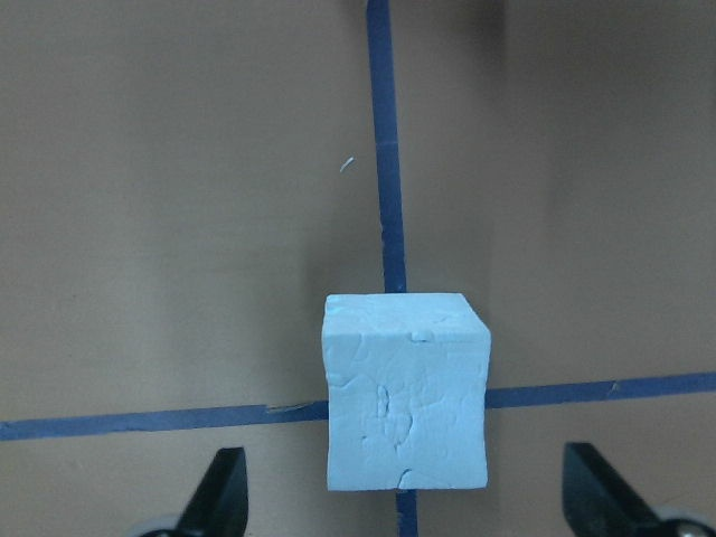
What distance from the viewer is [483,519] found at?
0.958 feet

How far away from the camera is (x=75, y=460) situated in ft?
0.918

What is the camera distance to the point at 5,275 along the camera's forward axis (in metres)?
0.254

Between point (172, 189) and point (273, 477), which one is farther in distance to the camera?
point (273, 477)

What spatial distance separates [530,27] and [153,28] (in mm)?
164

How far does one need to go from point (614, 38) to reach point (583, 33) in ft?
0.046

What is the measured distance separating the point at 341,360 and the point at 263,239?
0.247 feet

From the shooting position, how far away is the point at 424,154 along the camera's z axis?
0.788ft

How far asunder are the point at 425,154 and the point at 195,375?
16.0 cm

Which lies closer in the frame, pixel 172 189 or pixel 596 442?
pixel 172 189

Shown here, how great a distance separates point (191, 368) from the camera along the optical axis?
26.8 cm

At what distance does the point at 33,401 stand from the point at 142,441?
0.060 metres

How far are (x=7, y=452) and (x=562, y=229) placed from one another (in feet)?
1.018

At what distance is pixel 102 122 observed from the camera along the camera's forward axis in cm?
23.7

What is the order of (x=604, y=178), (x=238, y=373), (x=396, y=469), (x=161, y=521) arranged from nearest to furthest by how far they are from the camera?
(x=396, y=469)
(x=604, y=178)
(x=238, y=373)
(x=161, y=521)

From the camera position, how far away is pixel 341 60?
23.0 centimetres

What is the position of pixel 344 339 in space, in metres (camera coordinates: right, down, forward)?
(-0.009, 0.029, 0.210)

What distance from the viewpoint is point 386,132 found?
238mm

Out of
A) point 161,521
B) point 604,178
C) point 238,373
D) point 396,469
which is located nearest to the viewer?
point 396,469

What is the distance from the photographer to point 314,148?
0.786 feet

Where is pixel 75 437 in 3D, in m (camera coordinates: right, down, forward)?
(-0.155, 0.091, 0.277)

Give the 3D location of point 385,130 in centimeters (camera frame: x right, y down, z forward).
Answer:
(0.8, -6.2, 23.8)
